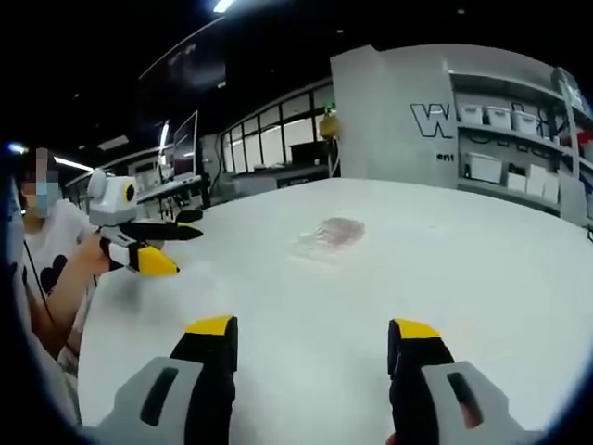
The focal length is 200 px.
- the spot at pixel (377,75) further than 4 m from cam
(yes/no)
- no
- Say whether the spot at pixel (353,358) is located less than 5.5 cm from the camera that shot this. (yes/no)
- no
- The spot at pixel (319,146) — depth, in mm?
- about 2789 mm
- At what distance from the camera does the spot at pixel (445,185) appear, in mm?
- about 1653 mm
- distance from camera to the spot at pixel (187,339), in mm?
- about 71 mm
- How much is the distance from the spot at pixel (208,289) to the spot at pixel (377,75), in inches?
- about 107.7 in
